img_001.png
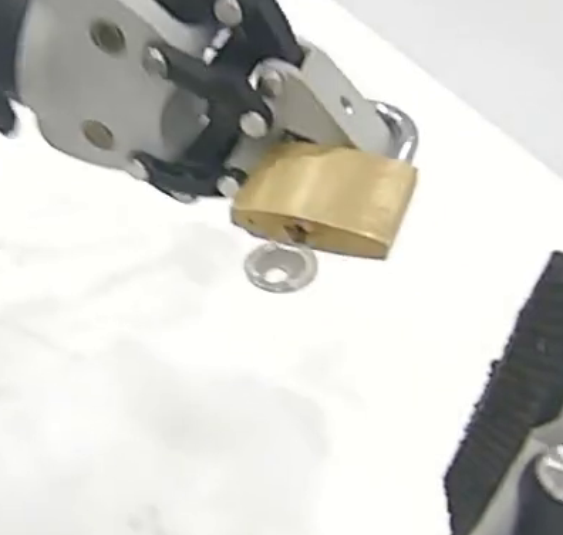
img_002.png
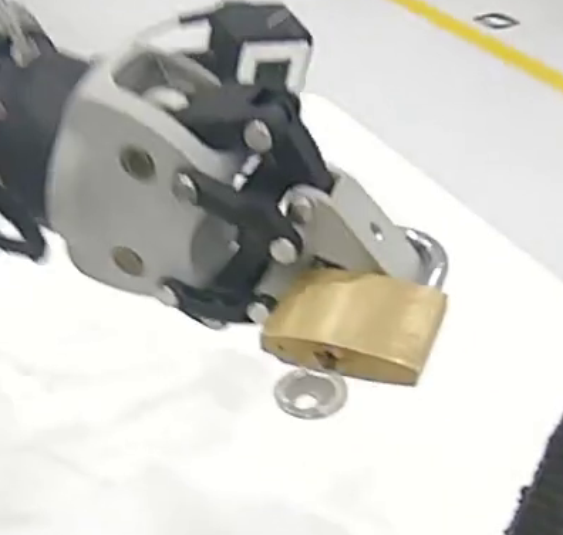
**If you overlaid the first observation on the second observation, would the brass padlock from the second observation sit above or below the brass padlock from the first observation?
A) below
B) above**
A

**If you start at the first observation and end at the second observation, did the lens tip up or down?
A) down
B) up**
B

